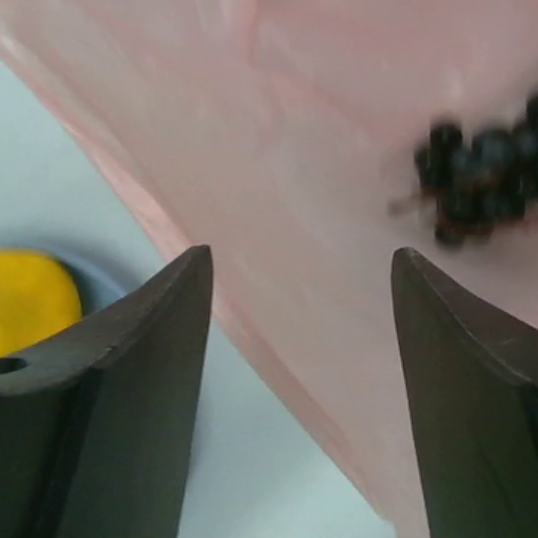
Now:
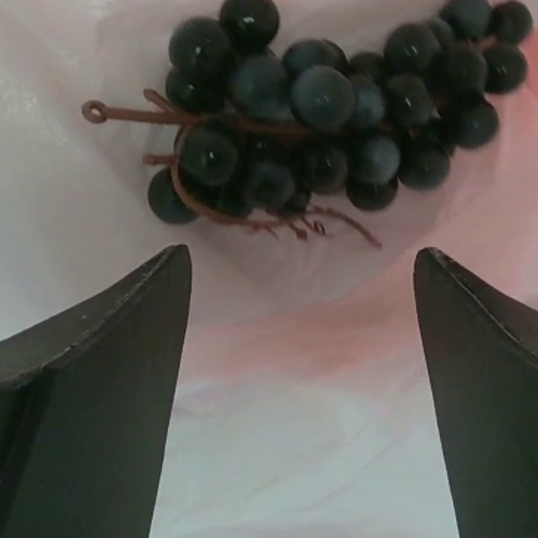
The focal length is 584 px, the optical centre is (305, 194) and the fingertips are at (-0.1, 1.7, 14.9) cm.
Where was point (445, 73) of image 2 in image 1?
out of view
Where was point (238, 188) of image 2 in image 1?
[480, 217]
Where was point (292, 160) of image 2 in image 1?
[501, 192]
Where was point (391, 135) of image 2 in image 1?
out of view
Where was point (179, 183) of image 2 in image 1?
[448, 226]
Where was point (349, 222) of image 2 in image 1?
out of view
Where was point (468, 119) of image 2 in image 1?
out of view
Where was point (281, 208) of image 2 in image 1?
[509, 219]
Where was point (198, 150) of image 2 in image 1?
[450, 206]
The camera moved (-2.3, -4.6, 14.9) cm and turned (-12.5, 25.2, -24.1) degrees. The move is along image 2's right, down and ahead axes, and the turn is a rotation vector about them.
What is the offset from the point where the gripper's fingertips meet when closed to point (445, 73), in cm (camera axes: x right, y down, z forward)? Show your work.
Same point in image 1: out of view, so can't triangulate
Depth by eye ~ 19.4 cm
Right of the camera = (x - centre x) * depth / focal length = (445 - 305) * 19.4 / 584 = 4.7 cm
Down from the camera = (y - centre y) * depth / focal length = (73 - 194) * 19.4 / 584 = -4.0 cm
Offset = (right, down, depth) - fingertips = (4.7, -4.0, 19.4) - (-0.1, 1.7, 14.9) = (4.8, -5.7, 4.5) cm
Between the fingers? no
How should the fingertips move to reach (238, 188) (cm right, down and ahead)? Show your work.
Same point in image 1: (480, 217)
Lens distortion: small
Corrected for the turn = (480, 217) rotated by (12.5, -25.2, 24.1) degrees = (227, 106)
Shift in y = 106 - 188 = -82 px
Pixels from centre = 106 - 194 = -88 px
Depth = (focal length * move down - pixels from centre * move ahead) / shift = (584 * (-4.6) - (-88) * 14.9) / (-82) = (-2686.4 - (-1311.2)) / (-82) = -1375.2 / (-82) = 16.8 cm
Right of the camera = (x - centre x) * depth / focal length = (238 - 305) * 16.8 / 584 = -1.9 cm
Down from the camera = (y - centre y) * depth / focal length = (188 - 194) * 16.8 / 584 = -0.2 cm
Offset = (right, down, depth) - fingertips = (-1.9, -0.2, 16.8) - (-0.1, 1.7, 14.9) = (-1.8, -1.9, 1.9) cm
Between the fingers? no
